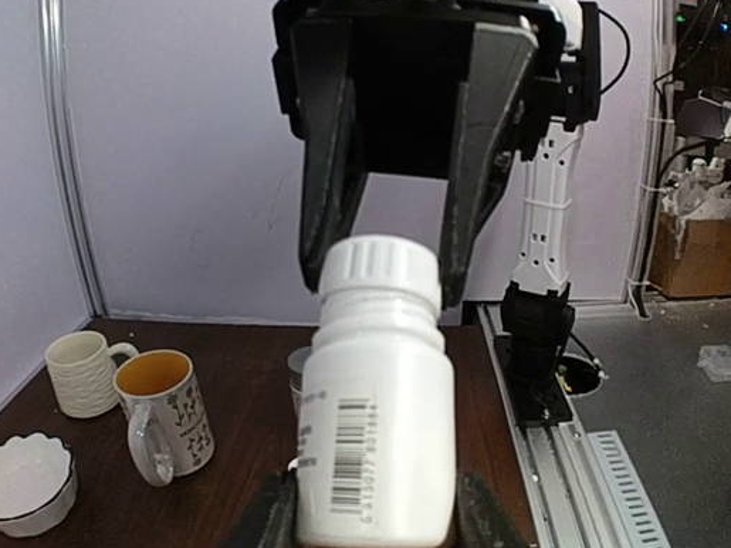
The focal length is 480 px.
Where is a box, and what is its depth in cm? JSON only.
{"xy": [714, 261], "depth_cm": 73.6}
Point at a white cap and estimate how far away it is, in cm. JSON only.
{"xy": [364, 261], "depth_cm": 10.0}
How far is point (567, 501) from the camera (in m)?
0.410
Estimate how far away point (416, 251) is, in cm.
10.3
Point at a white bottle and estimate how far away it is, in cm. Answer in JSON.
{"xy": [376, 470], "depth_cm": 7.6}
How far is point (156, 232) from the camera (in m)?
0.800
